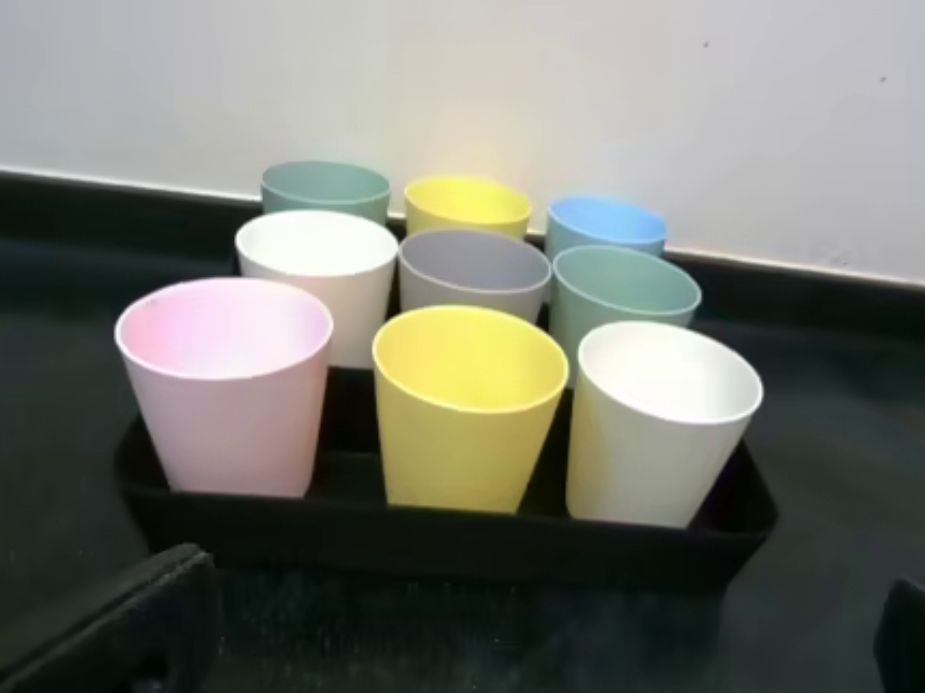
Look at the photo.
Held up as a printed transparency and seen from its printed side, which side of the white cup @ <663, 420> would the pink cup @ <226, 386> be on, left or right?
Left
To push the pink cup @ <226, 386> off the nearer of the photo's left and right edges, which side of it do I poke, left or right?
Right
Someone directly in front of the camera, looking back at it, wants to face the white cup @ <663, 420>. Should they turn left or right?
Left
